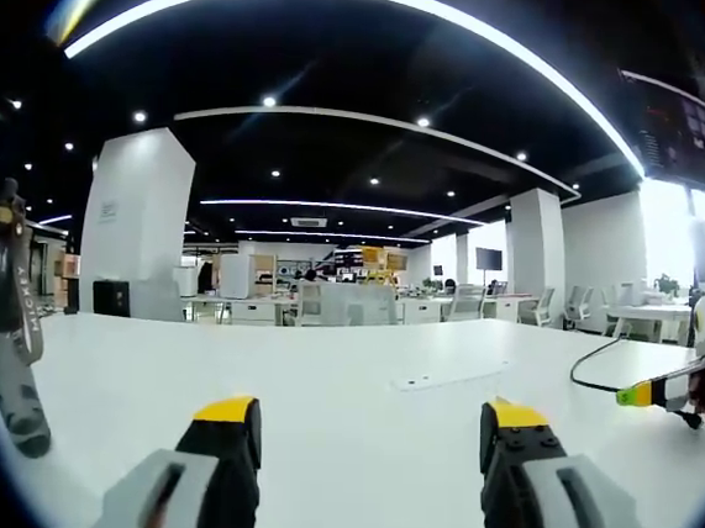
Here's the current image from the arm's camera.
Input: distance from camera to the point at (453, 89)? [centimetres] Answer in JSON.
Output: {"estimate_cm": 213.2}
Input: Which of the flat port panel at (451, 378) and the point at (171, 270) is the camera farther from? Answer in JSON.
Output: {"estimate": "point at (171, 270)"}
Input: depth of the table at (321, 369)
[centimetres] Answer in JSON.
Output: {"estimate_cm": 47.9}
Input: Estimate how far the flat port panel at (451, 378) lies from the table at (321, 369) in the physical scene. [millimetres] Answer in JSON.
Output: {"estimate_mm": 249}
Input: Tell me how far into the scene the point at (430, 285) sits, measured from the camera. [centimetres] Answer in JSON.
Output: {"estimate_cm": 538.3}
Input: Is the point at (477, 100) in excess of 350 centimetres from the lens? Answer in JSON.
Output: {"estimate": false}
